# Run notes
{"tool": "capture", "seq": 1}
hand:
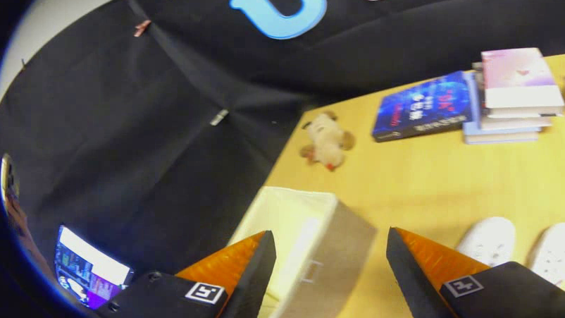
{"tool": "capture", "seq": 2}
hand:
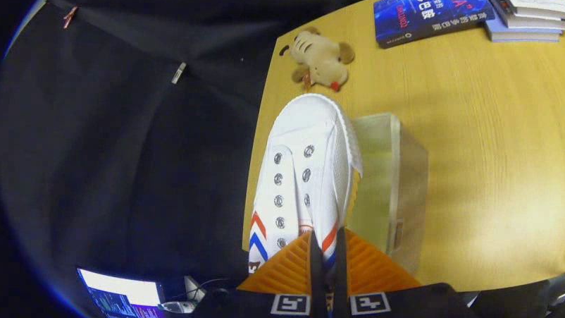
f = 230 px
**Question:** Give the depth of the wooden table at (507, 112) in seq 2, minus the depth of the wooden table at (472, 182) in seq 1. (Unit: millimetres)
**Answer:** -103 millimetres

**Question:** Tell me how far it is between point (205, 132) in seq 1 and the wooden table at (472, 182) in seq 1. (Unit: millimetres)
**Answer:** 1098 millimetres

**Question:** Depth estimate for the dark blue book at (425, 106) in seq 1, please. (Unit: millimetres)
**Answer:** 471 millimetres

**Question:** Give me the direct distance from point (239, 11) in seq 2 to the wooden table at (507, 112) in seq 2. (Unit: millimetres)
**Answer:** 878 millimetres

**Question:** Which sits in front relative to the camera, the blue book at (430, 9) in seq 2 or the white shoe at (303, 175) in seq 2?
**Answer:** The white shoe

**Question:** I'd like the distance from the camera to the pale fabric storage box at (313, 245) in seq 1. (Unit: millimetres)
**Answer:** 296 millimetres

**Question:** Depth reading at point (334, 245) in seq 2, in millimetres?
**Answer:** 124 millimetres

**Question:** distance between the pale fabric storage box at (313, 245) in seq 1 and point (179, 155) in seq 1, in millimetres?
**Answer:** 917 millimetres

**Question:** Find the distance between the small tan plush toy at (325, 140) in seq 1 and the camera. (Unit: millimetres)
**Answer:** 641 millimetres

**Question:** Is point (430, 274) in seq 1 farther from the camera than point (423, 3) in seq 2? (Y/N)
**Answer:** N

